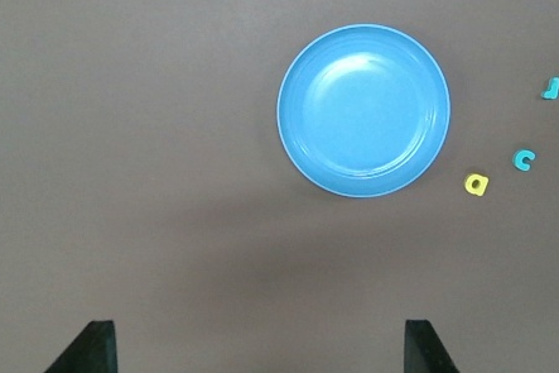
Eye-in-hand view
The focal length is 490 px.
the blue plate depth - 57.4 cm
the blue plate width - 19.7 cm
